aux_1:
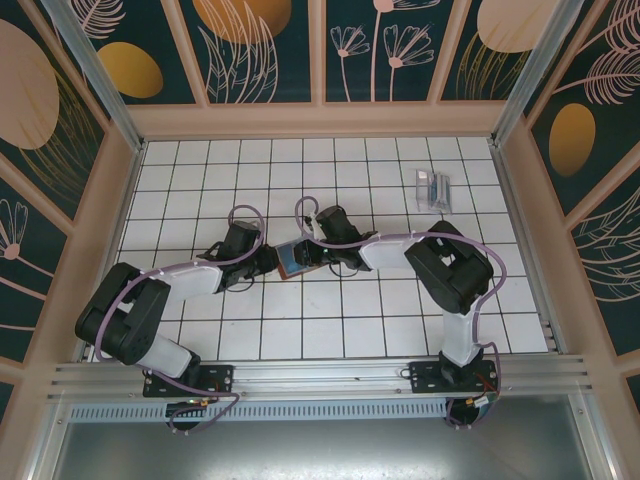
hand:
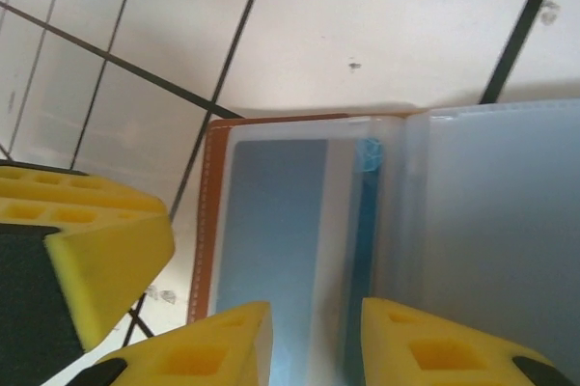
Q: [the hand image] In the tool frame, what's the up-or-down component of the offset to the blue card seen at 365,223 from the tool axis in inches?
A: 0.7 inches up
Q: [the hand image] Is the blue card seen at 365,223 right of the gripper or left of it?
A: right
